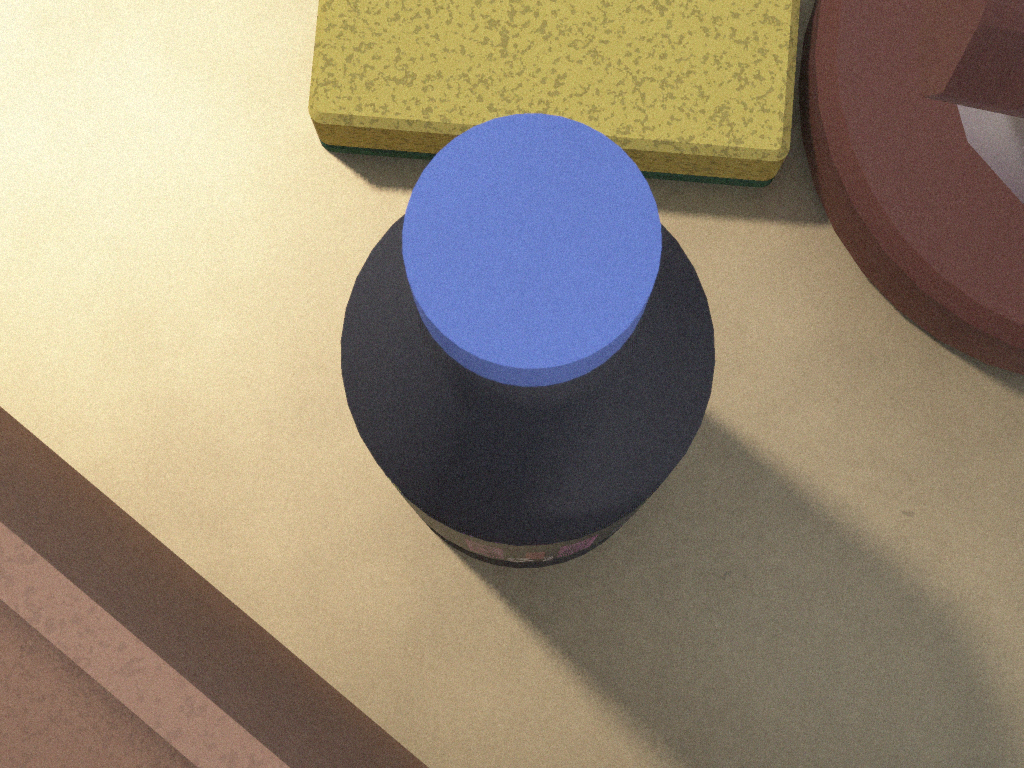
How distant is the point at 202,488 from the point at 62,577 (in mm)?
172

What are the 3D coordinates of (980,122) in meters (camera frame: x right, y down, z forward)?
(0.097, -0.054, 0.428)

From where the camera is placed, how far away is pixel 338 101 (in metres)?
0.45

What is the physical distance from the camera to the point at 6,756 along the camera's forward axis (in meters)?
0.46

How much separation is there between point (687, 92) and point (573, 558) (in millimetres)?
106

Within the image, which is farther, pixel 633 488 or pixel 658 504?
pixel 658 504

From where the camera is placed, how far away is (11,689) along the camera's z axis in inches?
18.07

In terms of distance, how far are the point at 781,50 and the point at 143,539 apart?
17.2cm

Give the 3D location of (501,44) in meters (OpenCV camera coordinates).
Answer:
(-0.002, -0.074, 0.450)

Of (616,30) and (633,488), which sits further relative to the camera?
(616,30)

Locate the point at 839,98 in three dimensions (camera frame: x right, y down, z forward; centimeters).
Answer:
(7.0, -6.1, 44.2)

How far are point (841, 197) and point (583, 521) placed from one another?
0.15 metres

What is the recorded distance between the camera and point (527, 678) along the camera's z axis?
1.516ft

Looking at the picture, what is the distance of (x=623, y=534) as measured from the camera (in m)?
0.47

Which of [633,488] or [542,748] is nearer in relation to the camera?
[633,488]

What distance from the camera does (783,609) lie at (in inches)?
18.26

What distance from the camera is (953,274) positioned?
1.435 ft

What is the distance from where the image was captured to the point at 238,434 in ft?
1.54

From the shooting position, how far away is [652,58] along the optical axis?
449mm

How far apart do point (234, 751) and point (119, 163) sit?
0.22 meters

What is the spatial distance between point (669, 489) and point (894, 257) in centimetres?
7.3
